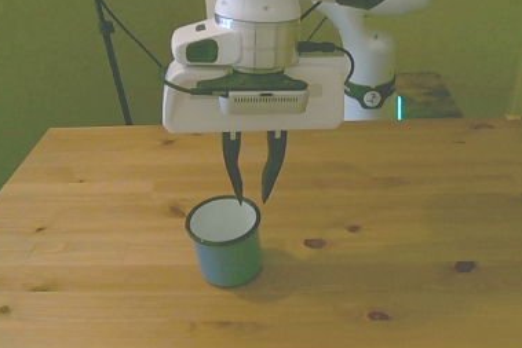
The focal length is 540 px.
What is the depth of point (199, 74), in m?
0.545
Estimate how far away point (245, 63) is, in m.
0.534
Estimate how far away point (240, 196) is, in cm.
63.6
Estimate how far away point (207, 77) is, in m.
0.554
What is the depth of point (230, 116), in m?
0.580
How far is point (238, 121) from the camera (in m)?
0.585
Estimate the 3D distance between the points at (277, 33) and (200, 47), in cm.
7.6
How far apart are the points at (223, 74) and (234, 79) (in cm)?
1.6
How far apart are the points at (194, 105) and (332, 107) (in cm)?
15.1
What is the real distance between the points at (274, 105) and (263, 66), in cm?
6.0
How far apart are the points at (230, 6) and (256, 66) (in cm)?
6.2
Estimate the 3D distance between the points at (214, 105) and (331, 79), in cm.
12.9
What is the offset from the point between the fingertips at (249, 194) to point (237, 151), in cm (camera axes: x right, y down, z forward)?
-1.1, -5.1, -4.2
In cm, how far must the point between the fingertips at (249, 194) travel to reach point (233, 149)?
7.1
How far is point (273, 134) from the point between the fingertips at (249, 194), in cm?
8.8
